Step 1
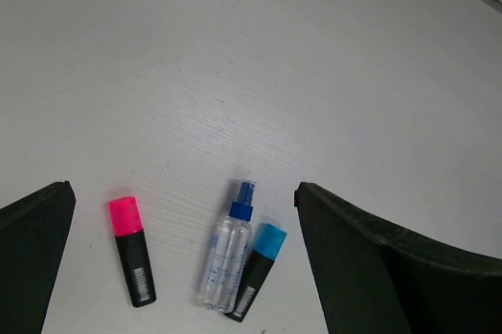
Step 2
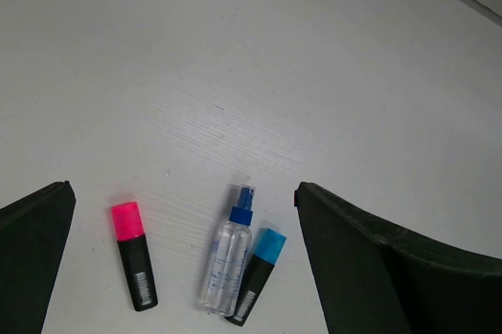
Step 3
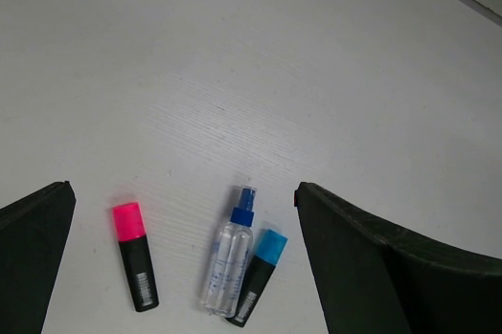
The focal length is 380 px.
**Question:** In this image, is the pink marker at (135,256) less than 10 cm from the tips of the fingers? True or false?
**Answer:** false

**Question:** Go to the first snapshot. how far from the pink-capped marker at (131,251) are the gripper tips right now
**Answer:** approx. 22.5 cm

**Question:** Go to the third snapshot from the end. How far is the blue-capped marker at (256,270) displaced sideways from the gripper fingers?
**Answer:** 6.5 cm right

